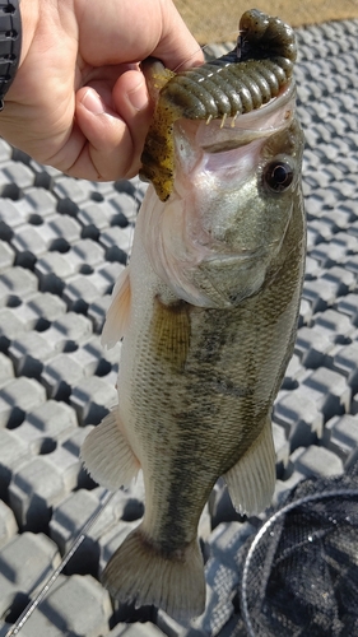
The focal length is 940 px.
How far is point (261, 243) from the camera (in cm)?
53.5
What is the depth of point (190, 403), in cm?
58.4
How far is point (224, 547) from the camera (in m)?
0.796
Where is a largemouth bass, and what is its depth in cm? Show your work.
Position in the image: (205, 312)
Edge pixels: (159, 603), (256, 12)
Size in pixels = √((256 - 159)² + (603 - 12)²) = 599 px
Real size ≈ 36.0 cm
Depth = focal length × real size / size in pixels = 940 × 36.0 / 599 = 56.5 cm
